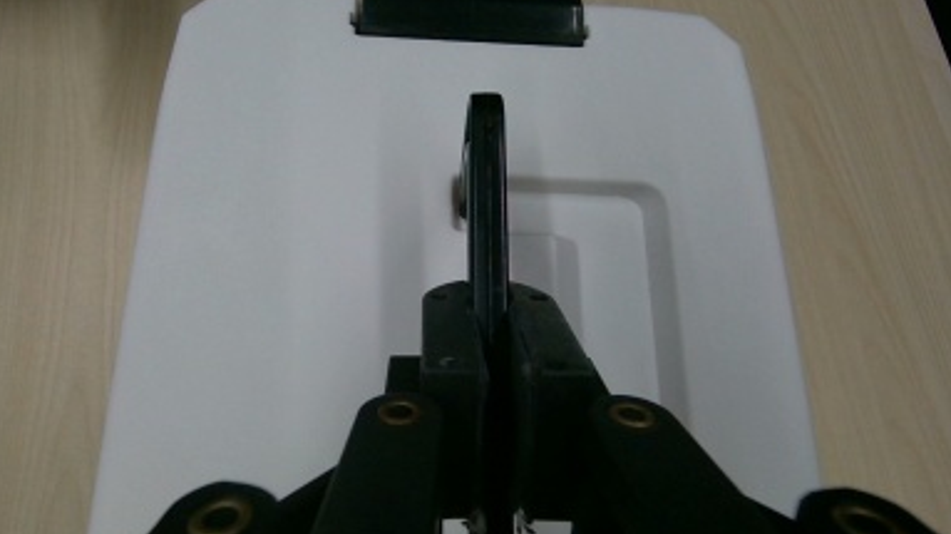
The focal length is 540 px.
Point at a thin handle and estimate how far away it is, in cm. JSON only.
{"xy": [482, 199], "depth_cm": 10.3}
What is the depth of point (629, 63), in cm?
16.6
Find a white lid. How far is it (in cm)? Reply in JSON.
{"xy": [276, 296], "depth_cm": 12.3}
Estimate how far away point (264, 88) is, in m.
0.15
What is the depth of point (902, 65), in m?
0.36
